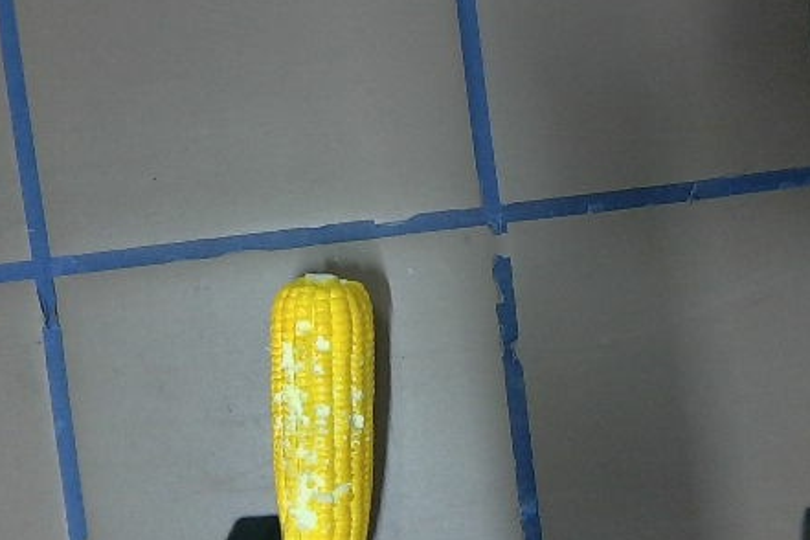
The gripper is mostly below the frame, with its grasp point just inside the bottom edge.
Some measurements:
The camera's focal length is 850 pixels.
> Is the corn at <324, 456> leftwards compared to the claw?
Yes
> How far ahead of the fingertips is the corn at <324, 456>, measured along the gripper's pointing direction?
Approx. 23.4 cm.
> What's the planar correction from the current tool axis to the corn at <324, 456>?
8.1 cm left / 7.5 cm down.
